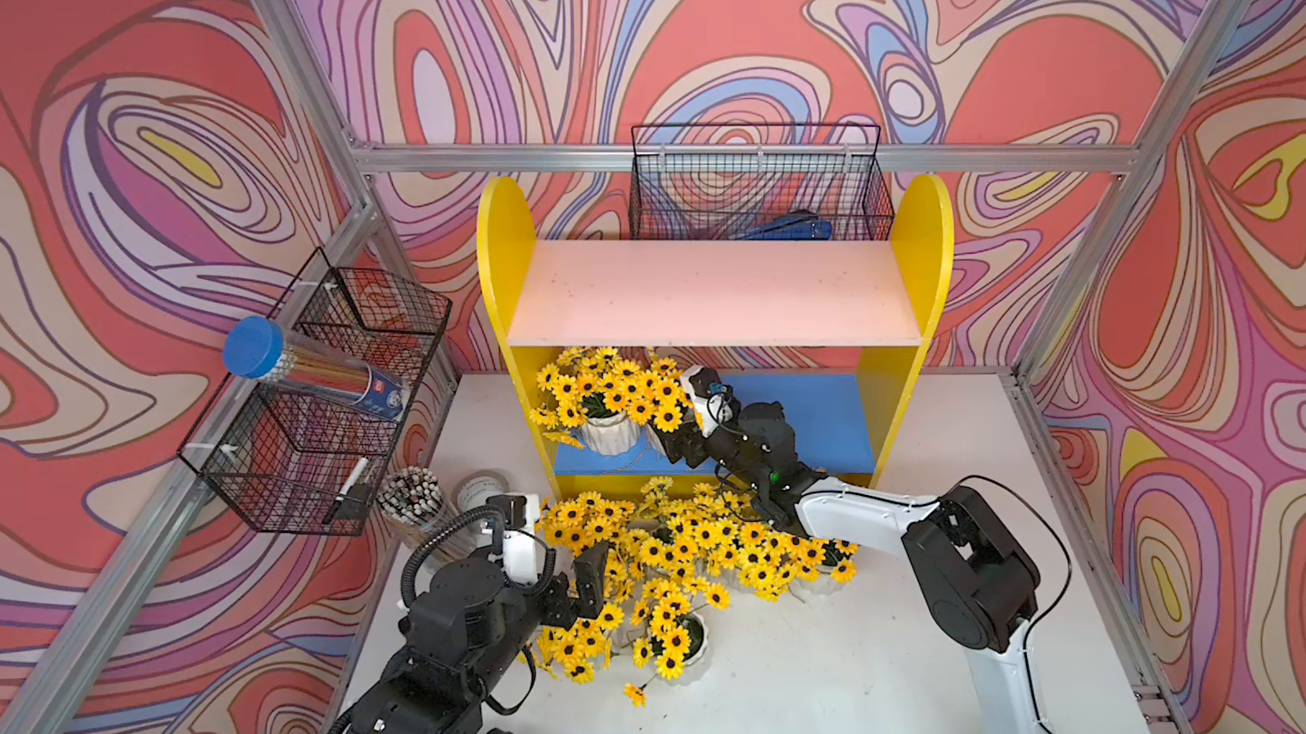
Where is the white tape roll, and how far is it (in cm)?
(473, 488), 102.0 cm
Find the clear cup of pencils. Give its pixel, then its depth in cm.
(414, 501), 81.6 cm
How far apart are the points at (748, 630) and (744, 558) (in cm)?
14.2
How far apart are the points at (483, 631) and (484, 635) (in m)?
0.006
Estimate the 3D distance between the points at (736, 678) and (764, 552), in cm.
19.1
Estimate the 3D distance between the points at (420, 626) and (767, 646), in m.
0.535
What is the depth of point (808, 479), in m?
0.751
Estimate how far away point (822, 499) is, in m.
0.689
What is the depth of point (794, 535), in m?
0.736
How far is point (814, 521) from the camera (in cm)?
69.6
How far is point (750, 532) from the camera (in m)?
0.829
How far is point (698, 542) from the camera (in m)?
0.812
